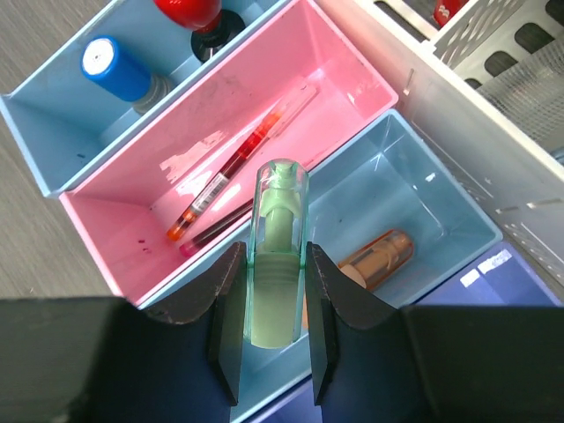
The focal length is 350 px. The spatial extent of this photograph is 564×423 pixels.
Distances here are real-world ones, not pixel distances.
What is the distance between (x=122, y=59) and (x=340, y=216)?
0.524 ft

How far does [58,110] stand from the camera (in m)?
0.23

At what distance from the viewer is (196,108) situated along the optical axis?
7.45 inches

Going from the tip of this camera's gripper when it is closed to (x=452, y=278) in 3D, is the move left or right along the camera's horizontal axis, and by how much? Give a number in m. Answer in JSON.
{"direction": "right", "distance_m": 0.074}

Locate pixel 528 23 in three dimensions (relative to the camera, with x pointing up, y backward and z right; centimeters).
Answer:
(11.4, -20.7, 14.8)

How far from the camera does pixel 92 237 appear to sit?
0.585 ft

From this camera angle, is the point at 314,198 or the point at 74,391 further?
the point at 314,198

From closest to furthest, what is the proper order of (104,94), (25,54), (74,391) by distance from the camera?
(74,391)
(104,94)
(25,54)

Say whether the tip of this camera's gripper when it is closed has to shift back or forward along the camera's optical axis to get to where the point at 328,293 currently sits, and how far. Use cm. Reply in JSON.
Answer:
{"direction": "back", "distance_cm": 5.8}

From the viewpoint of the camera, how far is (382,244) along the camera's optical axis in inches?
8.23

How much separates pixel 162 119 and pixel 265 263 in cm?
9.7

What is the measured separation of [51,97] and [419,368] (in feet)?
0.84

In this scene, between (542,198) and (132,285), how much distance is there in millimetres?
197

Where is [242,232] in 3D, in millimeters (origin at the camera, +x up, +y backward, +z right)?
(-10, -166, -20)

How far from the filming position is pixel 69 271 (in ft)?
0.88

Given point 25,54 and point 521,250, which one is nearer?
point 521,250

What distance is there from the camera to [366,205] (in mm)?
219

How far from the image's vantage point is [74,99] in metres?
0.23

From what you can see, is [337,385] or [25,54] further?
[25,54]

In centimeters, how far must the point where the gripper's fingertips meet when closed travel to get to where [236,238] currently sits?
2.8

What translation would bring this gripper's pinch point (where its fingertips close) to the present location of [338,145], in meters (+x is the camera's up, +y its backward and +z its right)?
(0.048, -0.009, 0.028)

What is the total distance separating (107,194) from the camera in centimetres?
20.5

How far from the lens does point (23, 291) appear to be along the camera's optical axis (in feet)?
0.90

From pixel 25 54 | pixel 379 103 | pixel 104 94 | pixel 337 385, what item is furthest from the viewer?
pixel 25 54

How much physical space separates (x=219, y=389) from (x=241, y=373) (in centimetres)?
15.7

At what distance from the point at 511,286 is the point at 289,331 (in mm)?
113

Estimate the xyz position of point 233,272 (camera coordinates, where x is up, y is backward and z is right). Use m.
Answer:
(-0.019, -0.107, -0.016)
